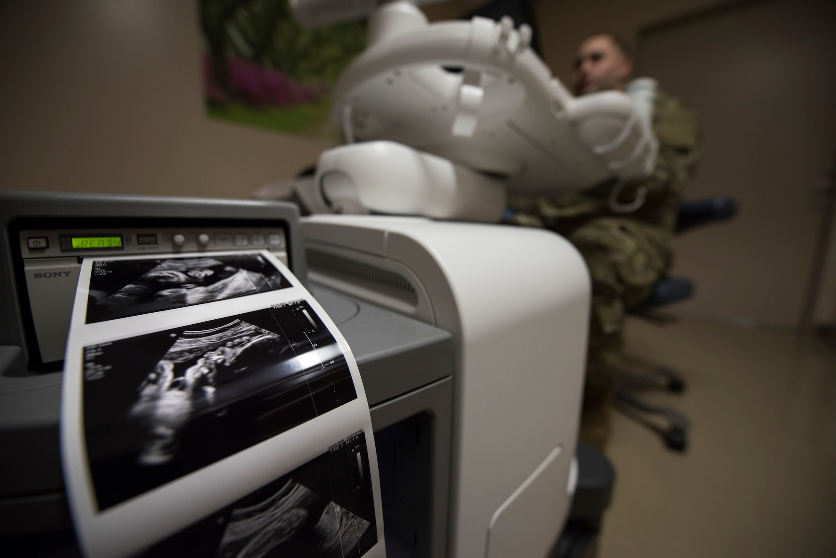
- From where this photo was taken, how far away is the blue chair cushion at column 669, row 291? (in inches) No need to be exact. Number only.
= 40
- What's the difference between how far the white plastic casing at column 486, row 105 is and how far point column 301, row 423 is from the camera? (in inches) No need to be exact. Number only.
= 11
- If I drew a straight line from the white plastic casing at column 486, row 105 to the blue chair cushion at column 669, row 291, how long would it be? (in inches) No need to be exact. Number only.
= 30
- So how far away from us is point column 169, row 44 in this picture? (in inches) No need to be exact. Number only.
= 39
- How far away from the viewer does point column 281, row 147 sit? (in inches) No need to be exact. Number only.
= 50
- Does point column 447, row 361 fall at a range of less than 30 in from the camera? (Y/N)
= Y
- How far is point column 301, row 423 from point column 281, row 147? (in inches) No need to be exact. Number only.
= 46
